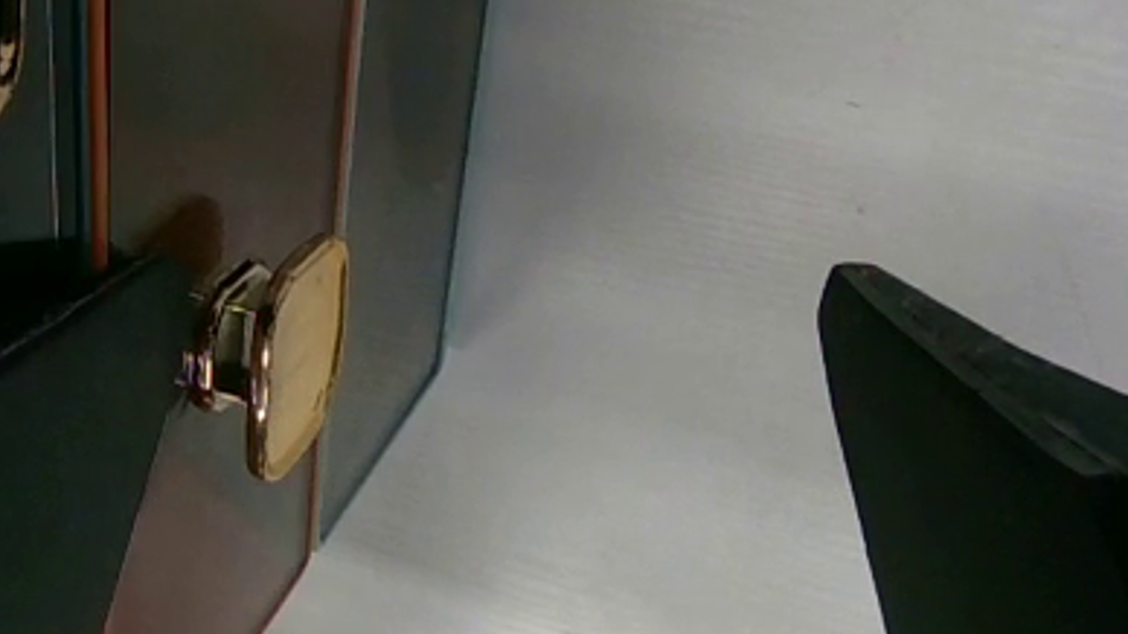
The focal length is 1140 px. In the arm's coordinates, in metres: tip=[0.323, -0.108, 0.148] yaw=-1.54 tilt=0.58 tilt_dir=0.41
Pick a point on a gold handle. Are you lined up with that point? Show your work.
Gold handle: at (297, 356)
Going straight down, the gripper lands at: (653, 42)
Error right in the picture ≈ -0.037 m
Error up in the picture ≈ -0.023 m
Picture right, in the arm's axes = (cos(yaw), sin(yaw)) = (cos(-1.54), sin(-1.54)) = (0.031, -1.000)
Picture up, in the arm's axes = (-sin(yaw), cos(yaw)) = (1.000, 0.031)
Move = error right · picture right + error up · picture up = -0.037 · (0.031, -1.000) + (-0.023) · (1.000, 0.031) = (-0.024, 0.036) m
Goal = tip + move = (0.323, -0.108) + (-0.024, 0.036) = (0.299, -0.072) m
Distance to move = √((-0.024)² + 0.036²) = 0.043 m
Lined up (within 0.02 m)? 0.043 ≥ 0.02, so no
